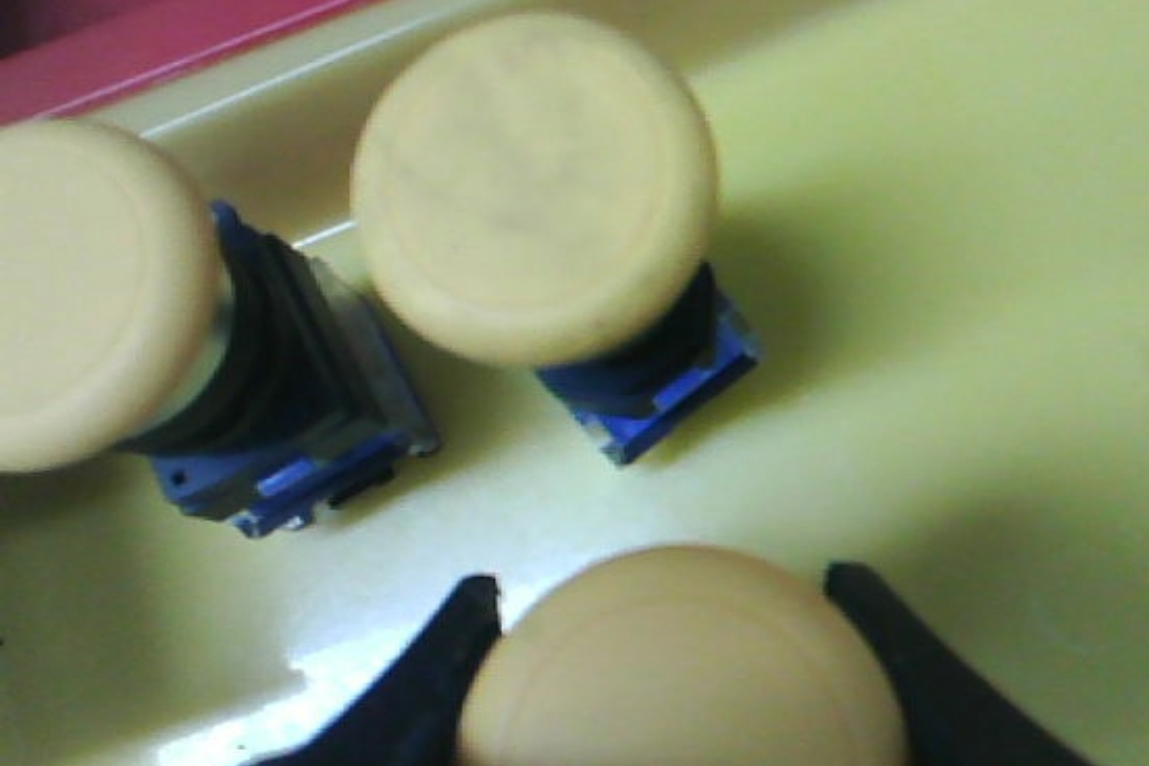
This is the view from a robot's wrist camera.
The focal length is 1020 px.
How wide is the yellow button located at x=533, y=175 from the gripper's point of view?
37 millimetres

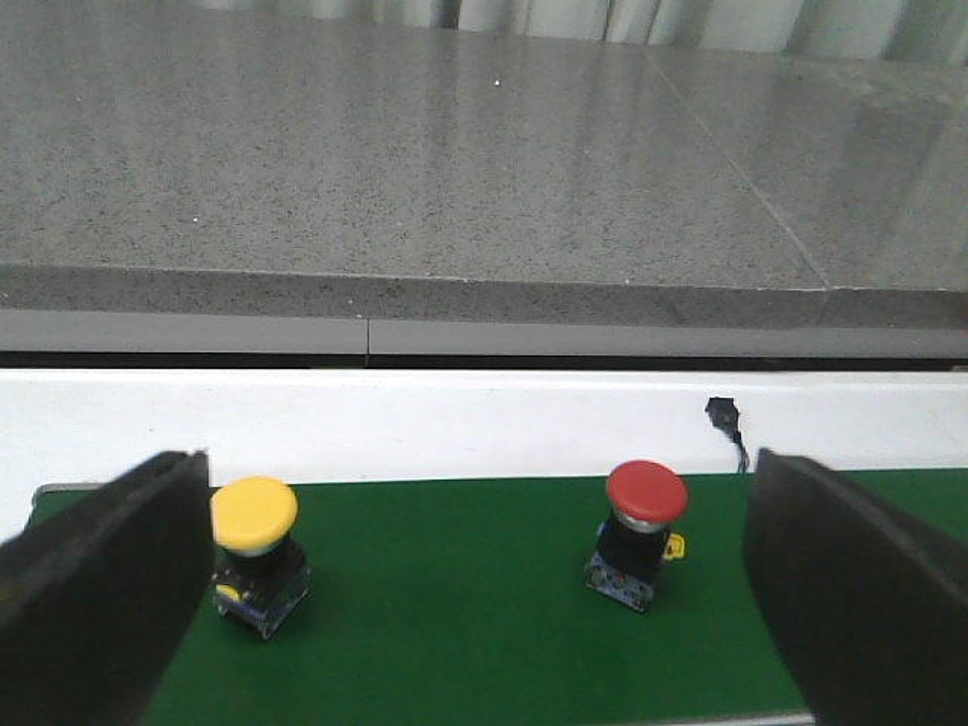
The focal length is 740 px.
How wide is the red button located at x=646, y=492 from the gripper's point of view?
38 millimetres

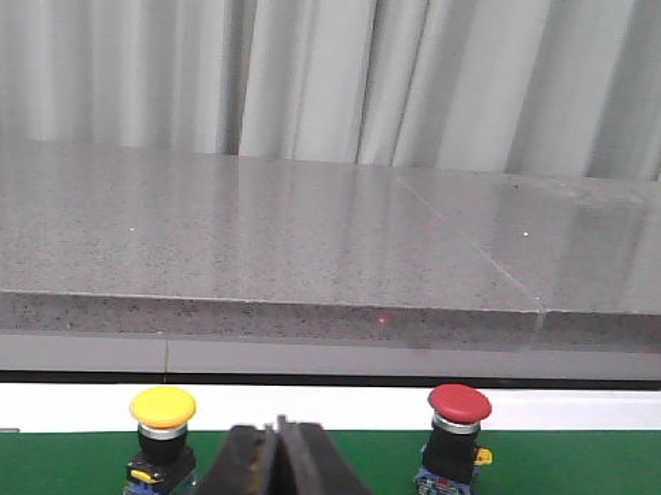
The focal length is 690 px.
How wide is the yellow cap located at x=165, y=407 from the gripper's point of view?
37 millimetres

